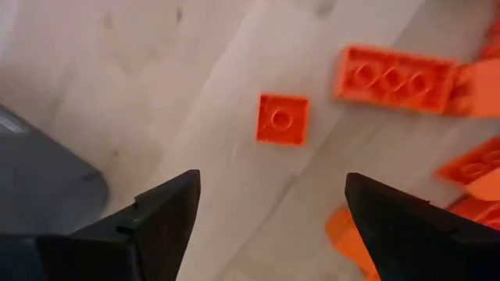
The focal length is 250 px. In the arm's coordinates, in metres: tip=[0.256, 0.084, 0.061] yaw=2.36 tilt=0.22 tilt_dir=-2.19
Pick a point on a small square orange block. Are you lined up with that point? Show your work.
Small square orange block: pixel (282, 118)
Where the gripper would land: (270, 154)
Error right in the picture ≈ 0.007 m
Error up in the picture ≈ 0.027 m
Picture right, in the arm's axes = (cos(yaw), sin(yaw)) = (cos(2.36), sin(2.36)) = (-0.710, 0.704)
Picture up, in the arm's axes = (-sin(yaw), cos(yaw)) = (-0.704, -0.710)
Move = error right * picture right + error up * picture up = 0.007 * (-0.710, 0.704) + 0.027 * (-0.704, -0.710) = (-0.024, -0.014) m
New position = tip + move = (0.256, 0.084) + (-0.024, -0.014) = (0.232, 0.070) m
Length of the move = sqrt((-0.024)^2 + (-0.014)^2) = 0.028 m
Lined up (within 0.02 m)? 0.028 >= 0.02, so no
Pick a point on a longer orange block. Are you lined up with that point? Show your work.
Longer orange block: pixel (394, 78)
Where the gripper would land: (270, 154)
Error right in the picture ≈ 0.074 m
Error up in the picture ≈ 0.051 m
Picture right, in the arm's axes = (cos(yaw), sin(yaw)) = (cos(2.36), sin(2.36)) = (-0.710, 0.704)
Picture up, in the arm's axes = (-sin(yaw), cos(yaw)) = (-0.704, -0.710)
Move = error right * picture right + error up * picture up = 0.074 * (-0.710, 0.704) + 0.051 * (-0.704, -0.710) = (-0.088, 0.016) m
New position = tip + move = (0.256, 0.084) + (-0.088, 0.016) = (0.168, 0.100) m
Length of the move = sqrt((-0.088)^2 + 0.016^2) = 0.089 m
Lined up (within 0.02 m)? 0.089 >= 0.02, so no
